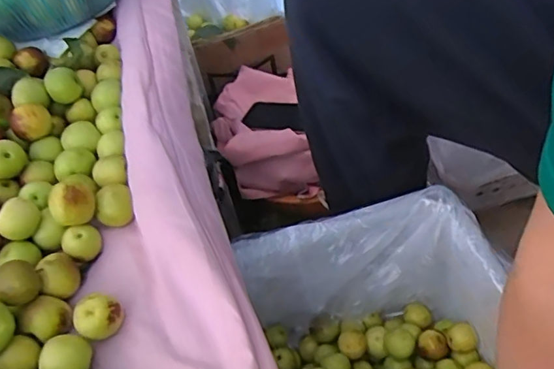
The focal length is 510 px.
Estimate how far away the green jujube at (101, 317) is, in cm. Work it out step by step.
Edge pixels: (72, 317), (124, 317)
Real size ≈ 3.6 cm
Apparent size = 124 - 72 = 52 px
Depth = focal length * real size / apparent size = 510 * 3.6 / 52 = 35.3 cm
